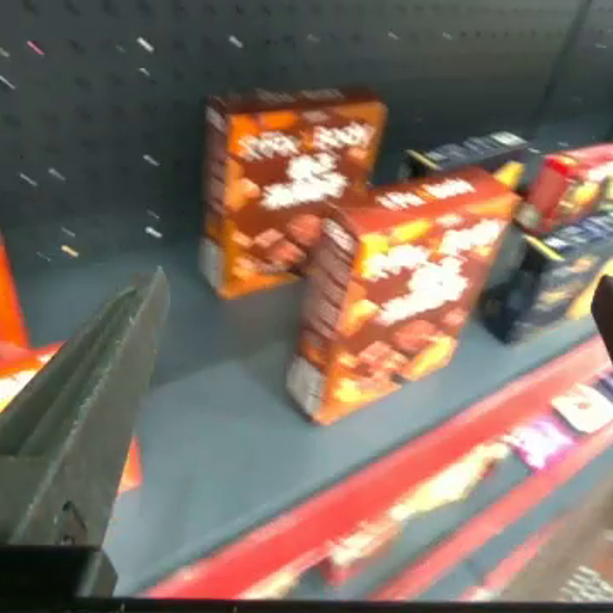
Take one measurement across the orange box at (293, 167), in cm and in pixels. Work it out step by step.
Actual size ≈ 17.1 cm
Opposite edges: (288, 279), (297, 92)
Apparent size = √((297 − 288)² + (279 − 92)²) = 187 px
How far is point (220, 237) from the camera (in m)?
0.46
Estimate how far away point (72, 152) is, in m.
0.43
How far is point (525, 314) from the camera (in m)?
0.51
